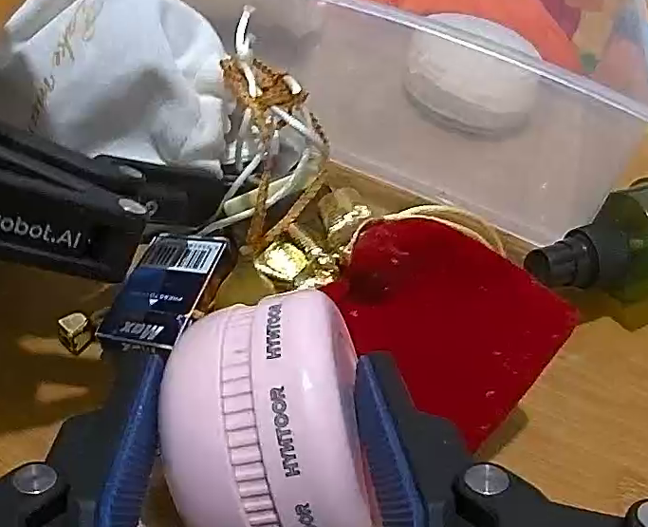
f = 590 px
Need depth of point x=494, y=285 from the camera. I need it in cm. About 15.7 cm from the camera.
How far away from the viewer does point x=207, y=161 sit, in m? Depth: 0.184 m.
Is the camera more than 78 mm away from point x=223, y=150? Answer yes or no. yes
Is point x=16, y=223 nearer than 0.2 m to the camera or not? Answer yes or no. yes
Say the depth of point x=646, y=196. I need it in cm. 19.2 cm from the camera.
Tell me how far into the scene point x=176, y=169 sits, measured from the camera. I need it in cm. The depth is 17.1 cm.
